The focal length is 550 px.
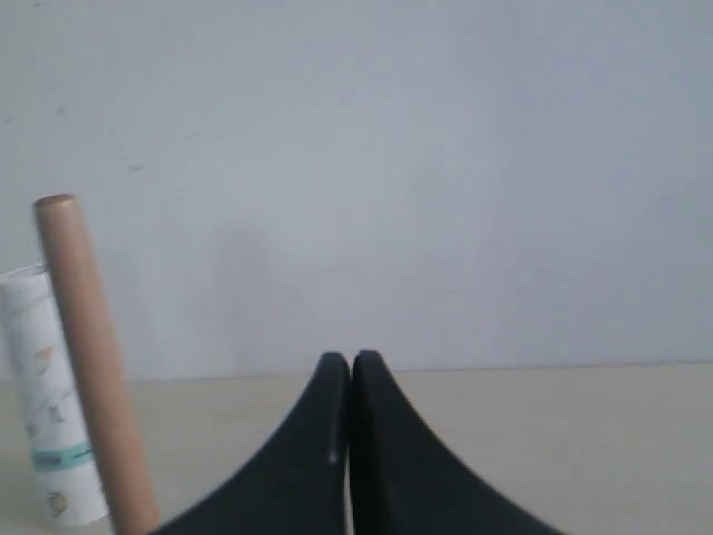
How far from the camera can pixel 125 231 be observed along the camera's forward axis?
77.7 centimetres

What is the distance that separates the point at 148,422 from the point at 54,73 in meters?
0.482

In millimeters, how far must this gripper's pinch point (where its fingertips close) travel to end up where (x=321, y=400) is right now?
28

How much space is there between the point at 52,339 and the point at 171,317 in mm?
286

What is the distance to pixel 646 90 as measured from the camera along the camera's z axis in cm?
57.5

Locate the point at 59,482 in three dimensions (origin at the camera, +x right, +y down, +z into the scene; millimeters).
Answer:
(-279, 224, 524)

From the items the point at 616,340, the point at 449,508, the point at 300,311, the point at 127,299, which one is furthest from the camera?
the point at 127,299

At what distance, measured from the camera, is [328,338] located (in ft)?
2.426

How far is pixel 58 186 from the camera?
2.583 ft

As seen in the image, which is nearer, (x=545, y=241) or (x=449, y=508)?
(x=449, y=508)

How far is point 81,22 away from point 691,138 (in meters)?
0.738

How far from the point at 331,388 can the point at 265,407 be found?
25.14 inches

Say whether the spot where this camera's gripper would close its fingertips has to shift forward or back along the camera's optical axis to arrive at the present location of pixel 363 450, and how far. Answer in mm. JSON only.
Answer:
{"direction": "back", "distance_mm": 30}

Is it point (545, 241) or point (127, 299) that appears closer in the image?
point (545, 241)

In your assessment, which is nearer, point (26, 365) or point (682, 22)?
point (26, 365)

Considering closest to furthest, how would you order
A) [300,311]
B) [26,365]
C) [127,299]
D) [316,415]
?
[316,415], [26,365], [300,311], [127,299]

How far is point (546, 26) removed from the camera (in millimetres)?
584

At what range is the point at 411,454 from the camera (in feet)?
0.254

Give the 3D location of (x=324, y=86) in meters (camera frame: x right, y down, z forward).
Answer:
(-0.036, -0.190, 0.657)

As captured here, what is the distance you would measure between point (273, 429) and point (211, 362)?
0.640 feet

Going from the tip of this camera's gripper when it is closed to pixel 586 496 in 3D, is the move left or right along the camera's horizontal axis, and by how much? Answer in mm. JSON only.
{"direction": "right", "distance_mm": 191}

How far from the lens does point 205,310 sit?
30.54 inches

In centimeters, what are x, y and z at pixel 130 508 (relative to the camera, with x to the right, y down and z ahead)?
(-13.5, 15.9, 33.4)

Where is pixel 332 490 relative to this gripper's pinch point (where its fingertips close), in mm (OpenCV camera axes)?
(-2, -2, -52)

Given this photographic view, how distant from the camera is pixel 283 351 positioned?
2.498 ft

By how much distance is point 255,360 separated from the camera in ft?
2.546

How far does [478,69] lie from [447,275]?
0.796ft
